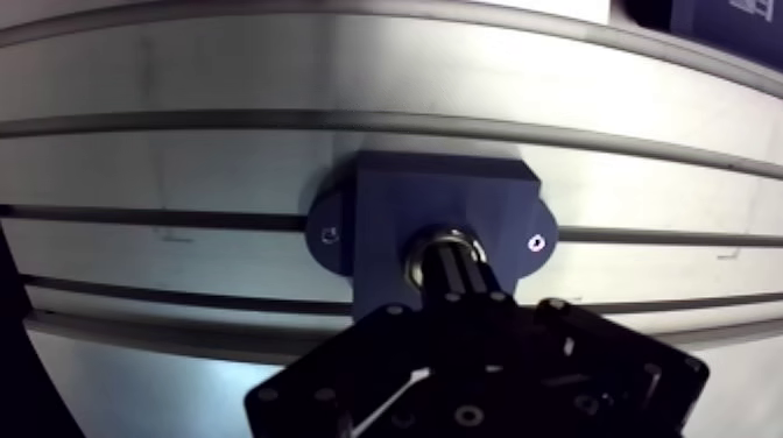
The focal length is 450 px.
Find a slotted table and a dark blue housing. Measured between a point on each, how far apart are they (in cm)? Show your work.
Slotted table: at (176, 153), depth ≈ 18.9 cm
Dark blue housing: at (385, 203), depth ≈ 17.7 cm
Gap in the image plane ≈ 9.8 cm
Depth gap = 18.9 - 17.7 = 1.2 cm
Distance = √(gap in the image plane² + depth gap²) = √(9.8² + 1.2²) = 9.9 cm
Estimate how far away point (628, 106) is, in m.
0.180
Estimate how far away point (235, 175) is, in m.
0.195
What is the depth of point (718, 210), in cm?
20.7
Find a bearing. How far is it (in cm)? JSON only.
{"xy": [420, 247], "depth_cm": 18.0}
